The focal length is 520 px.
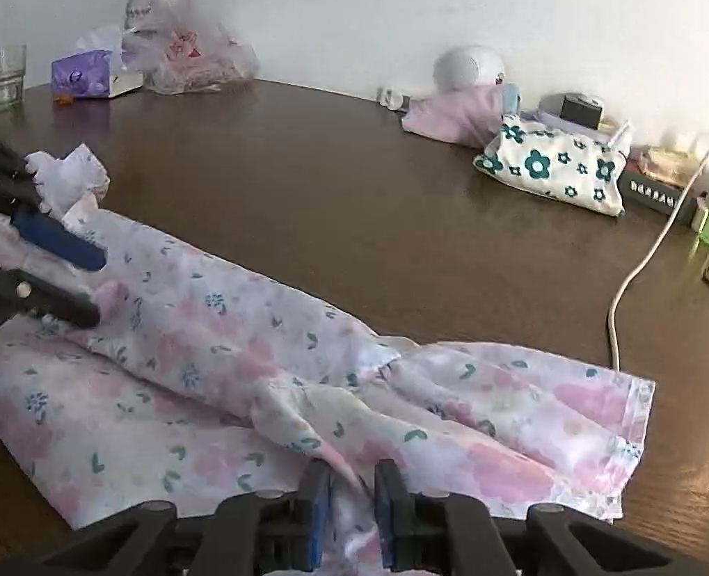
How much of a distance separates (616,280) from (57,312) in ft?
1.304

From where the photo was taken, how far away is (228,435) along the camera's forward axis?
0.592 feet

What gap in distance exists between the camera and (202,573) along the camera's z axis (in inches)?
2.41

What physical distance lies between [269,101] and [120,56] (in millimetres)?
270

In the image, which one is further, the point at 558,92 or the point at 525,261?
the point at 558,92

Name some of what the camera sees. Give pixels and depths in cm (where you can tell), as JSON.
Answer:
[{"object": "glass", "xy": [5, 73]}, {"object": "brown table", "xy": [355, 188], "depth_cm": 47.5}, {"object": "floral pouch", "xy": [556, 167], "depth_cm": 50.7}]

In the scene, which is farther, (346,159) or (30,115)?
(30,115)

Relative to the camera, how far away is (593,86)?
25.75 inches

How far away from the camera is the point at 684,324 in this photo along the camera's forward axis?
0.350m

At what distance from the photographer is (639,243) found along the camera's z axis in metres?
0.470

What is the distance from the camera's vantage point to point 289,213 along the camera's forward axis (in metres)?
0.413

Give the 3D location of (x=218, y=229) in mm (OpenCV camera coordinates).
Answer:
(-101, -44, 378)

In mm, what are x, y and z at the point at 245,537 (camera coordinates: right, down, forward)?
(-17, 38, 72)

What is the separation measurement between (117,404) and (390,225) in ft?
0.875

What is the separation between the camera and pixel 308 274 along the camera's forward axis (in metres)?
0.337

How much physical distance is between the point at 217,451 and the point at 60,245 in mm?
163

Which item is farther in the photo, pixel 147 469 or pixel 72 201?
pixel 72 201

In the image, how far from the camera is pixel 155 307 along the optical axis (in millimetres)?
242
